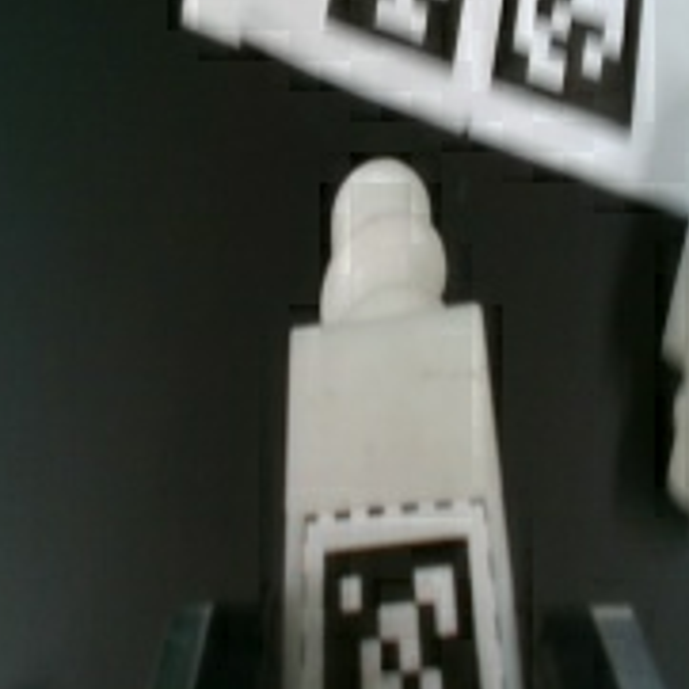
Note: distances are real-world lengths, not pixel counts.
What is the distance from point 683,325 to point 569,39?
69 mm

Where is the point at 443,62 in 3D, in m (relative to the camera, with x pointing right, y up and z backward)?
(0.035, 0.056, -0.212)

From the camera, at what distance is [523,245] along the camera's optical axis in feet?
0.653

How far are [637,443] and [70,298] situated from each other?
0.187 metres

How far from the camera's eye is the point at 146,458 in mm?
196

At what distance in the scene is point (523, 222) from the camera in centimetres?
20.0

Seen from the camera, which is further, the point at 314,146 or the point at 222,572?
the point at 314,146

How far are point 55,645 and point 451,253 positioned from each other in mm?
143

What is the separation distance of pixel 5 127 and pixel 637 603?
9.10 inches

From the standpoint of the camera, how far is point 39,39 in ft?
0.741

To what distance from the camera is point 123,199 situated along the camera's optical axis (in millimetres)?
212

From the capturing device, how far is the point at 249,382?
19.8 centimetres

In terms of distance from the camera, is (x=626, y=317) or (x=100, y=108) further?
(x=100, y=108)

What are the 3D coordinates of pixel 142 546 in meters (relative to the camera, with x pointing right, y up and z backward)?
(-0.063, -0.036, -0.191)

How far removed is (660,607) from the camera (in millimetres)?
177

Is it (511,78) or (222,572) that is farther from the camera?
(511,78)

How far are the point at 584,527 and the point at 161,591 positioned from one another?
130mm

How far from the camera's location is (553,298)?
0.195 meters

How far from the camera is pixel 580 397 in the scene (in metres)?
0.189

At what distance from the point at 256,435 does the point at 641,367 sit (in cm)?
12.3

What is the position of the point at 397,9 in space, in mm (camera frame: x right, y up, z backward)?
(19, 68, -217)
